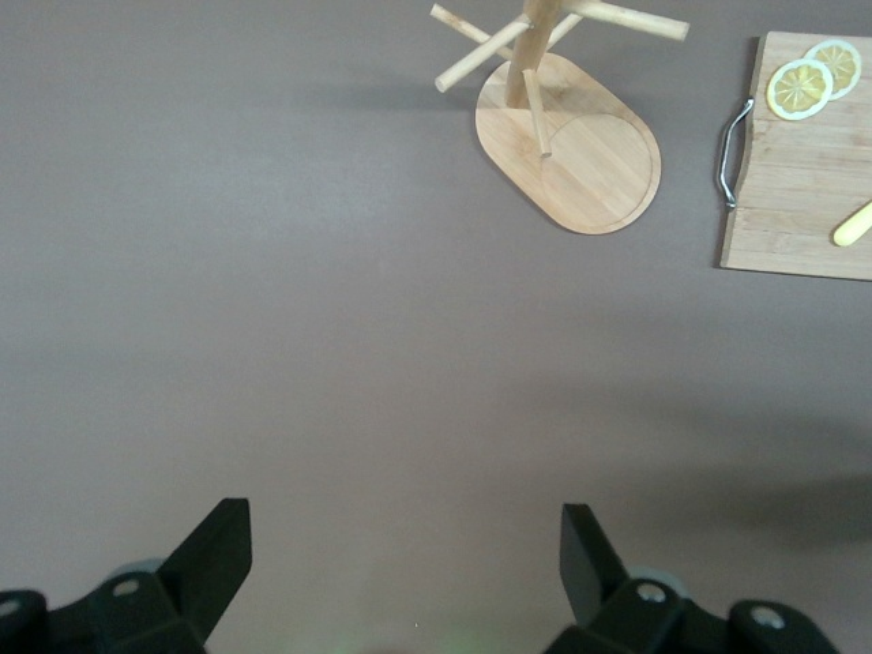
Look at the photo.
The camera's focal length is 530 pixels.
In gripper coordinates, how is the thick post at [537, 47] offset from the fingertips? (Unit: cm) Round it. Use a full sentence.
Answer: The displacement from the fingertips to the thick post at [537, 47] in the end-effector frame is 8 centimeters right, 25 centimeters up and 25 centimeters forward.
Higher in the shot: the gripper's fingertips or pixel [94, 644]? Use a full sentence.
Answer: The gripper's fingertips are higher in the shot.
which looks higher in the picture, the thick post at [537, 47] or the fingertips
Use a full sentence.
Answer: In the picture, the thick post at [537, 47] appears higher than the fingertips.
